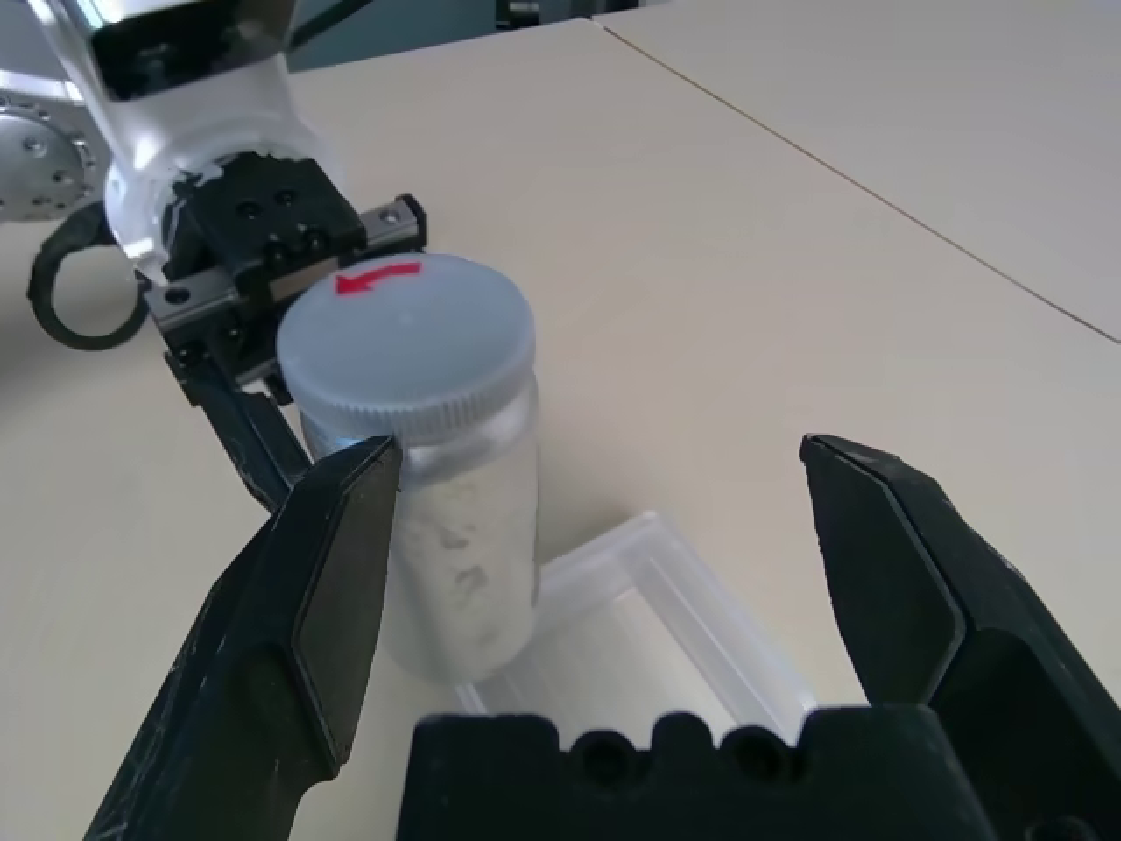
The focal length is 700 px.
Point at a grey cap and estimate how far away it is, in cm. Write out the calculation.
Location: (410, 346)
Opposite edges: (277, 348), (533, 348)
Apparent size = 533 - 277 = 256 px
Real size ≈ 5.4 cm
Depth = focal length × real size / apparent size = 700 × 5.4 / 256 = 14.8 cm
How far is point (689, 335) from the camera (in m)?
0.42
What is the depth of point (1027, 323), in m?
0.43
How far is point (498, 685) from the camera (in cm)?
27.3
